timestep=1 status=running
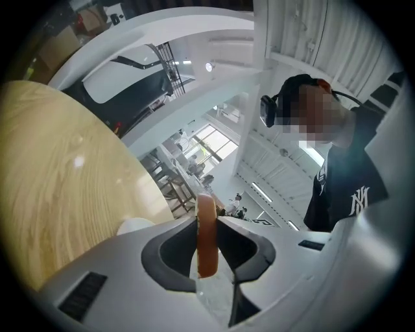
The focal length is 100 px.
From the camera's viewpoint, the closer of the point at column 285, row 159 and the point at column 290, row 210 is the point at column 285, row 159.
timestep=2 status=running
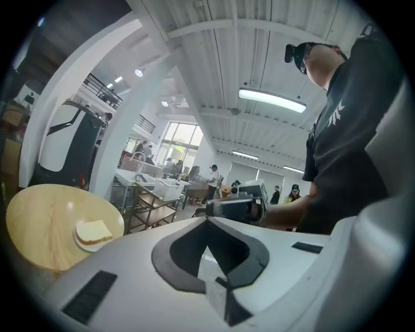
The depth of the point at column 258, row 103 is 1.7 m.
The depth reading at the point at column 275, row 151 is 3.5 m.
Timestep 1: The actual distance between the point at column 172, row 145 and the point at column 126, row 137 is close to 0.7 m.
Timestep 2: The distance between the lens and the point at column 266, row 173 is 4.1 m.
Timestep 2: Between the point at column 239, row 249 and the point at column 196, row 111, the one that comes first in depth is the point at column 239, row 249.
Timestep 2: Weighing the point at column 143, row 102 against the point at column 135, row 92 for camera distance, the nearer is the point at column 135, row 92.
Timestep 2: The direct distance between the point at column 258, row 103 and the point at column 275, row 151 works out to 2.5 m.
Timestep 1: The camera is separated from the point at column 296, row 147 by 1.7 m.
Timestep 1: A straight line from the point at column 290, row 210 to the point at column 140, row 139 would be 5.0 m long.
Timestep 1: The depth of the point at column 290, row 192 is 2.7 m.
